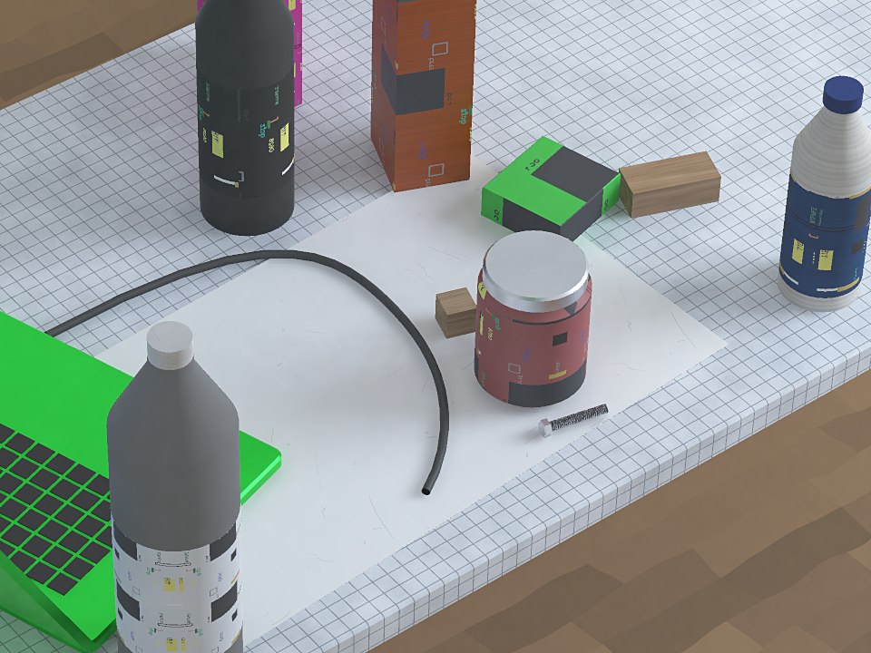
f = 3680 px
Relative to the camera, the bottle at 175,505 sits at a depth of 2.44 meters.
The picture puts the cube at 455,312 at a depth of 2.84 meters.
The straight-line distance between the spot at 455,297 and the block at 669,184 is 0.22 meters.
The real-world distance between the bottle at 175,505 and the box at 551,191 is approximately 0.61 meters.
The camera sees the spot at 535,211 at a depth of 2.92 meters.
The cube at 455,312 and the spot at 160,609 are 0.44 meters apart.
The block at 669,184 is at a depth of 2.95 meters.
The distance from the camera to the box at 551,191 comes out to 2.94 meters.
